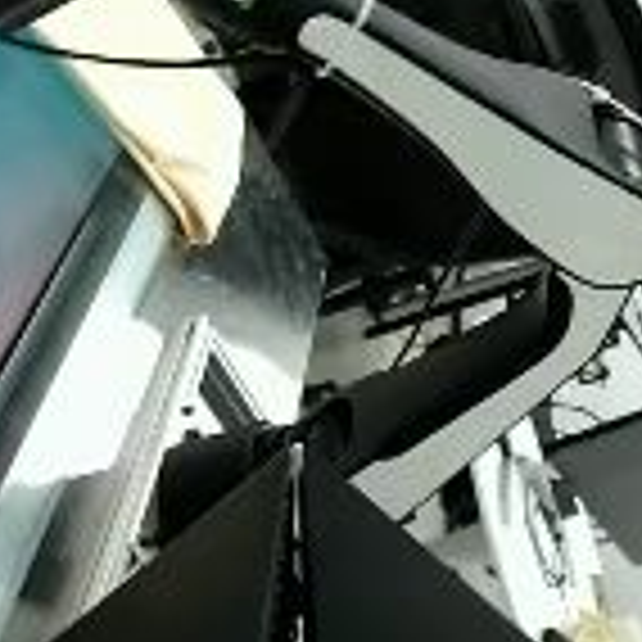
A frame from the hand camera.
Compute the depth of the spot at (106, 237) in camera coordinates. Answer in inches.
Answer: 32.4
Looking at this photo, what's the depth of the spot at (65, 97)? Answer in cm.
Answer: 83.0
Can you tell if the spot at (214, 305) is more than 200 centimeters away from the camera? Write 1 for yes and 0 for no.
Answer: 0
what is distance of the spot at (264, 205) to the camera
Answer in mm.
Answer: 1125
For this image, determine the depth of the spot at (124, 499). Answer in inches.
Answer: 28.1
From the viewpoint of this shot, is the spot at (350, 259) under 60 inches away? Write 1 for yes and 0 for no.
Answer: 0
